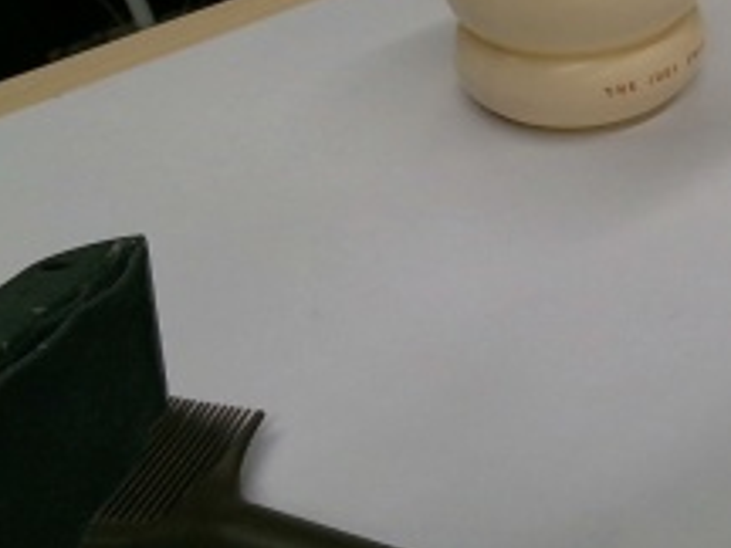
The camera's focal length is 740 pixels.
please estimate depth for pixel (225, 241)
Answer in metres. ~0.278m
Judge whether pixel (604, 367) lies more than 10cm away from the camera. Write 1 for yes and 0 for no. 1
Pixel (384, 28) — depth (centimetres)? ~38.0cm
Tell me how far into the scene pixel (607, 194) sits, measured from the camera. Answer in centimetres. ~25.1cm
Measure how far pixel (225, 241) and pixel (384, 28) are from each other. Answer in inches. ~6.5in
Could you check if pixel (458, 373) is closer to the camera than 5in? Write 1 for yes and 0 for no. 0
